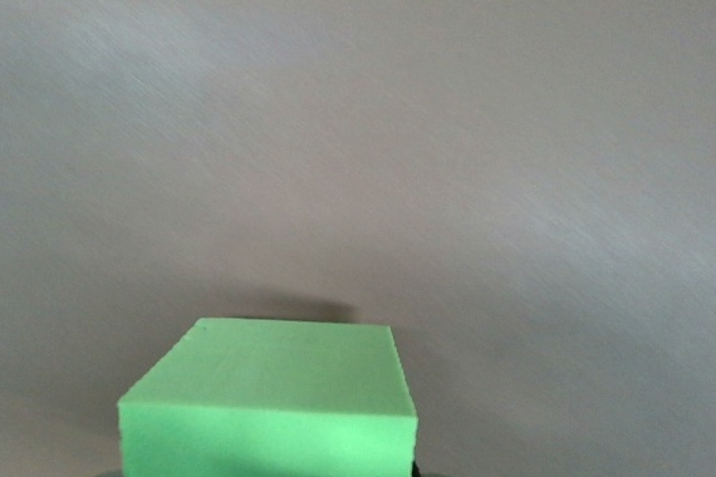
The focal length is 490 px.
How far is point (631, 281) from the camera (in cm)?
16.6
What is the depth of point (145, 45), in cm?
15.8
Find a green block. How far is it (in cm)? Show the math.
Pixel: (268, 433)
Opposite edges: (122, 445), (413, 445)
Size in pixels = 413 − 122 = 291 px
True size ≈ 5.9 cm
Depth = focal length × true size / size in pixels = 490 × 5.9 / 291 = 9.9 cm
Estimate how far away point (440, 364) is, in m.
0.174
